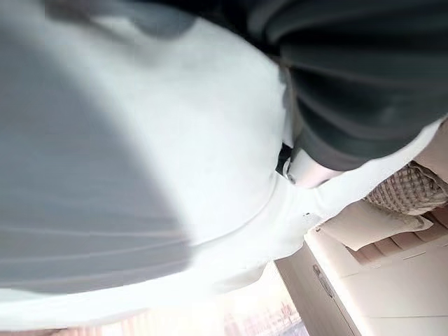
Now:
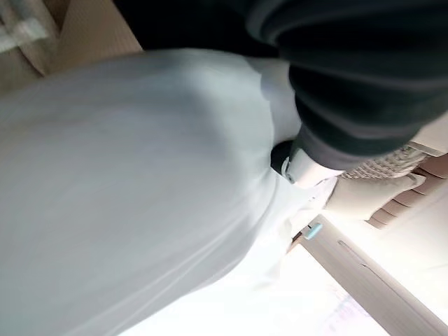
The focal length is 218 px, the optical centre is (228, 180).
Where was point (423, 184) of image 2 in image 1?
[428, 230]
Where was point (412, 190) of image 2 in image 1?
[414, 233]
